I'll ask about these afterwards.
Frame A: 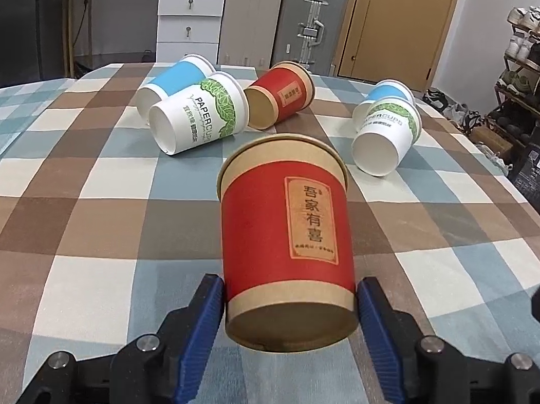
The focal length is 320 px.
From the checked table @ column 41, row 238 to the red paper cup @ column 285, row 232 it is 20.2 centimeters.
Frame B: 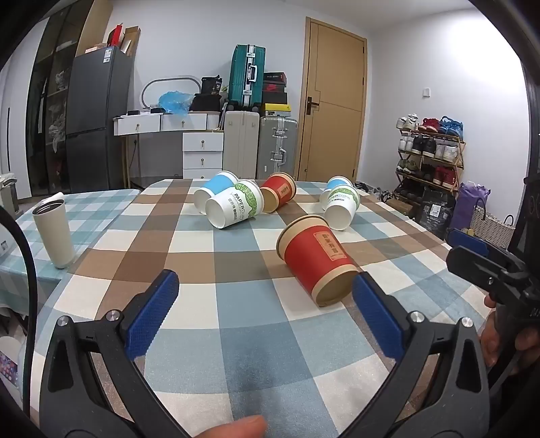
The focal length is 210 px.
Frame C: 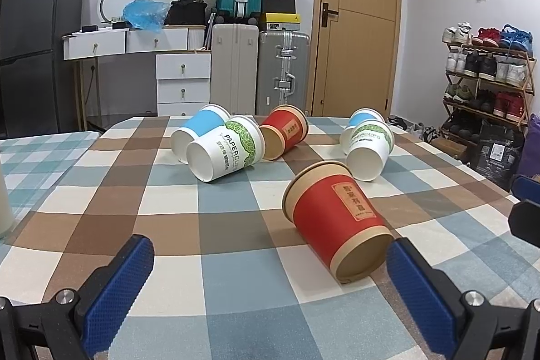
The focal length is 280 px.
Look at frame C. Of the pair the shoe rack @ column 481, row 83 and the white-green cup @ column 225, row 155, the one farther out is the shoe rack.
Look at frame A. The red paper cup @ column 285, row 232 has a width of 5.5 centimeters.
